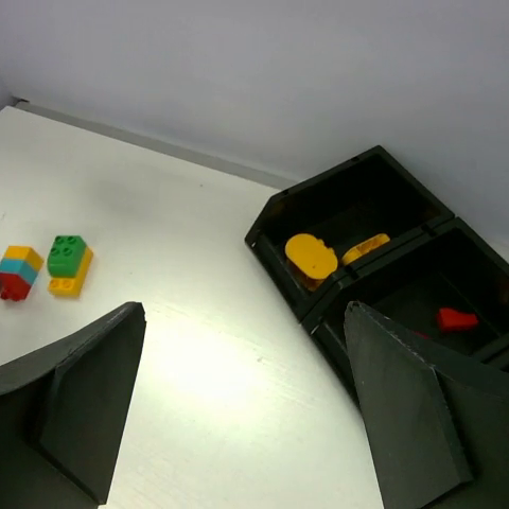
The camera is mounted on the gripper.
The spot occupied by the square green plastic brick at pixel <68, 249> is where the red lego at pixel <452, 320> needs to end up; what move in the camera's left/right, up/down and forward/back directions gets it there?
[A] left by 41 cm, up by 7 cm, forward by 8 cm [B] left by 41 cm, down by 7 cm, forward by 8 cm [C] right by 41 cm, up by 7 cm, forward by 8 cm [D] right by 41 cm, down by 7 cm, forward by 8 cm
A
On screen, must the long black plastic tray at pixel <367, 196> move down or up to reach the red lego at pixel <452, 320>?
[A] up [B] down
B
From the viewpoint of the camera, is the red lego at pixel <452, 320> to the right or left of the long black plastic tray at pixel <367, 196>?
[A] left [B] right
B
